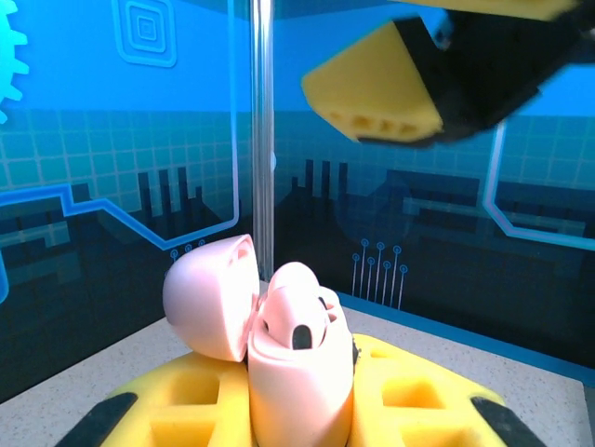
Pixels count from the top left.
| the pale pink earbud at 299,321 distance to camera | 6 cm |
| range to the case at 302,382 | 6 cm |
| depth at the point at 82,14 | 52 cm |
